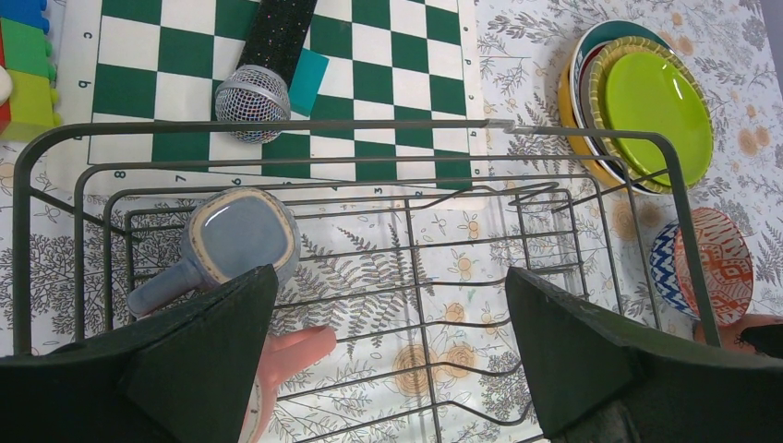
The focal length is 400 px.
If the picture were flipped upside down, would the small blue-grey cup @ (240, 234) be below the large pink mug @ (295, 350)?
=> Yes
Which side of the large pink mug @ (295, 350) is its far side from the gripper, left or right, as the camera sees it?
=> Left
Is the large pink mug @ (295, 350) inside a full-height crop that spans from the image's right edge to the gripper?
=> No
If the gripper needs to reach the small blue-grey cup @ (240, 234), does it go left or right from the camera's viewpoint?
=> Left
